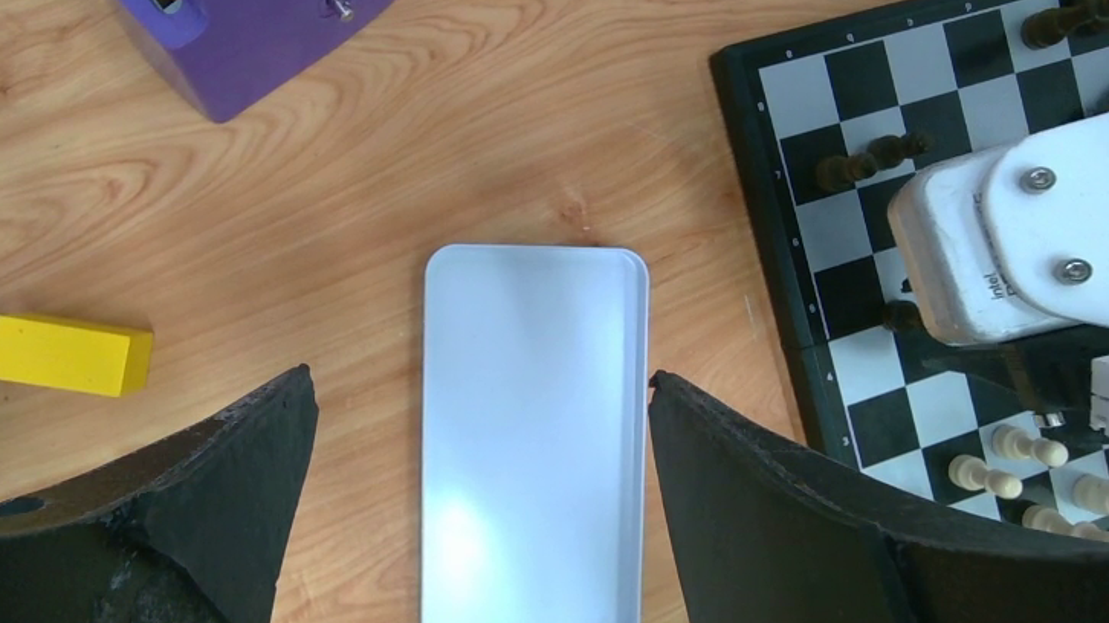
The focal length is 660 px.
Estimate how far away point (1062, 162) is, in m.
0.18
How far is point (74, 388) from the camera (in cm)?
25.4
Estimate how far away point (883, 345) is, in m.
0.31
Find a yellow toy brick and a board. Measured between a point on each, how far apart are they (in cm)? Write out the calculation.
Yellow toy brick: pixel (51, 353), depth ≈ 25.2 cm
Board: pixel (920, 64), depth ≈ 30.7 cm
Difference across the image ≈ 39.4 cm
Depth difference = 30.7 - 25.2 = 5.5 cm
Distance = √(difference across the image² + depth difference²) = √(39.4² + 5.5²) = 39.8 cm
